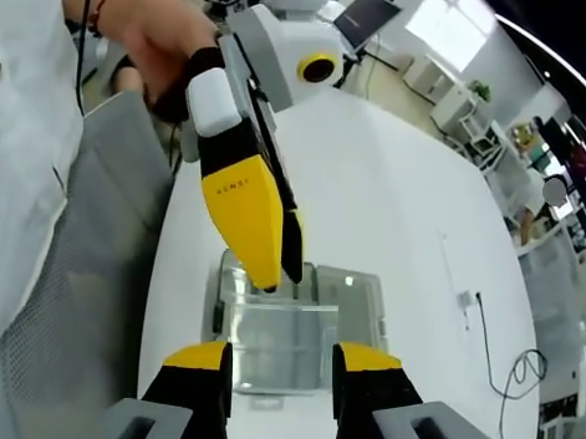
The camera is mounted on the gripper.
- Measure the surface at <408, 77> to the surface at <250, 343>, straight line.
A) 9955 mm B) 19343 mm C) 5123 mm D) 37587 mm
- C
- what depth is the surface at <408, 77> at
A) 4003 mm B) 1988 mm C) 8061 mm D) 987 mm
- A
- Compute the depth of the surface at <95, 302> in camera coordinates.
A) 589 mm B) 347 mm C) 204 mm D) 120 mm
- C
- Depth estimate for the surface at <188, 189>, please.
A) 366 mm B) 795 mm C) 77 mm D) 168 mm
- A
- I'm trying to figure out if the surface at <469, 47> or the surface at <250, 343> is closer to the camera. Which?
A) the surface at <469, 47> B) the surface at <250, 343>
- B
- Depth of the surface at <469, 224> from the viewer?
A) 1050 mm B) 685 mm C) 1610 mm
- B
- From this vantage point, how far off is the surface at <399, 35>?
A) 6571 mm B) 3626 mm
- B
